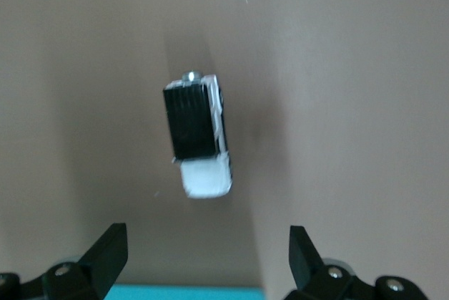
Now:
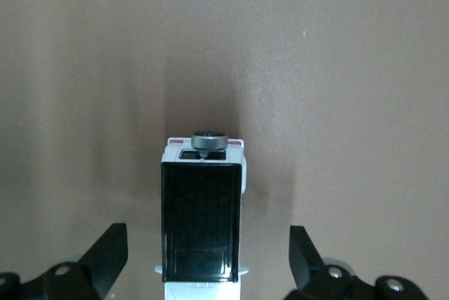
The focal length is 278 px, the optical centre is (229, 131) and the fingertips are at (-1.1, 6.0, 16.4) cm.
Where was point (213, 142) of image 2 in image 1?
[193, 75]
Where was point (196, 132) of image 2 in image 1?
[185, 72]
